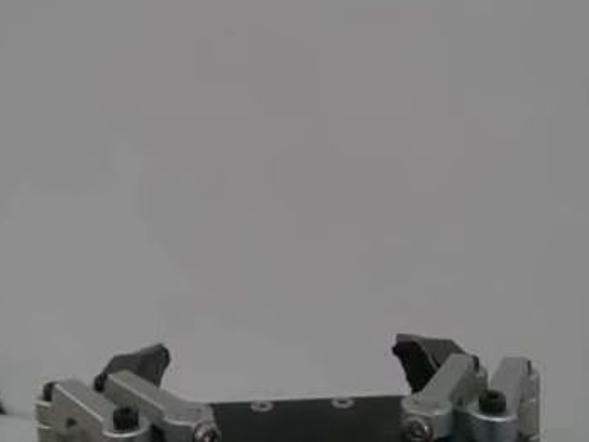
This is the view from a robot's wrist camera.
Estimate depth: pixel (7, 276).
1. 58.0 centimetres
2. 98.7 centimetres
1.
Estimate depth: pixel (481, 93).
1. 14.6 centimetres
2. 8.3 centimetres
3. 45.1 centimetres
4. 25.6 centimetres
3.
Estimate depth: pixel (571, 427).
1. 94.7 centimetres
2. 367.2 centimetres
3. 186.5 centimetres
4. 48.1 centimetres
4.
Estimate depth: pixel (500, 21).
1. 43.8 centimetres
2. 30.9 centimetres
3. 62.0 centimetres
1.
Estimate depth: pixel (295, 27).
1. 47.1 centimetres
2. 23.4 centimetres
1.
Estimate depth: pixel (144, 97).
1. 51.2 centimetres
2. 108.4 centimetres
1.
